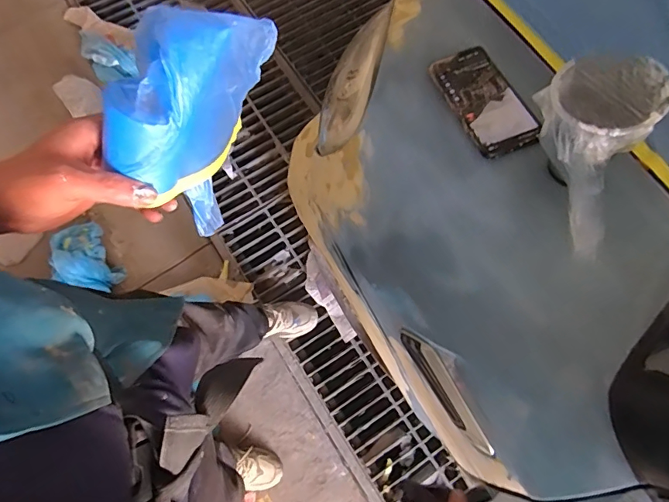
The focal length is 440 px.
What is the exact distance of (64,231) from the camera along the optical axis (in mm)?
1430

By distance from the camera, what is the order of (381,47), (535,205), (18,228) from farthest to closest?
(381,47) > (535,205) > (18,228)

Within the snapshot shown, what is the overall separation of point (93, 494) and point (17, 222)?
9.46 inches

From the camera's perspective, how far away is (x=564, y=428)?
1.456ft

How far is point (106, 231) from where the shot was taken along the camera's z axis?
147.6 cm

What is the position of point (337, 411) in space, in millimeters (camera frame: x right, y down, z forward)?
(8, 473, 1308)

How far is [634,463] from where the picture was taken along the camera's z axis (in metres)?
0.39

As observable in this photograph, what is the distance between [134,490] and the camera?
0.29 metres

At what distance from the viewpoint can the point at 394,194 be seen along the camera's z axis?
0.55 metres

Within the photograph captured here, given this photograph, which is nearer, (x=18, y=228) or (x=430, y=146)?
(x=18, y=228)

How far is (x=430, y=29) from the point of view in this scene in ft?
2.01

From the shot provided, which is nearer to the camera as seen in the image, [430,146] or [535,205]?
[535,205]

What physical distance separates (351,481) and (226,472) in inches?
23.25

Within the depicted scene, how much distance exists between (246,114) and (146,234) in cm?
56.0

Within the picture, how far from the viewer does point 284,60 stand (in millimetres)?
1709

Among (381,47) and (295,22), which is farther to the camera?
(295,22)

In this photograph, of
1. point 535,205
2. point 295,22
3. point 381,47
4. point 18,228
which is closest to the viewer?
point 18,228

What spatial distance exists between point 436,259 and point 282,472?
1.01m

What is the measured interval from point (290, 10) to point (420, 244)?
1.62 metres

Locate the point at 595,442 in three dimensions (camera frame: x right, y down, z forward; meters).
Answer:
(0.248, 0.182, 0.422)

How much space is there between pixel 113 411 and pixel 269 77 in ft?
5.27

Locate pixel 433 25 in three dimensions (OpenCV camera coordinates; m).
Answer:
(0.135, -0.309, 0.610)

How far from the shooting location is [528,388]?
0.46 metres
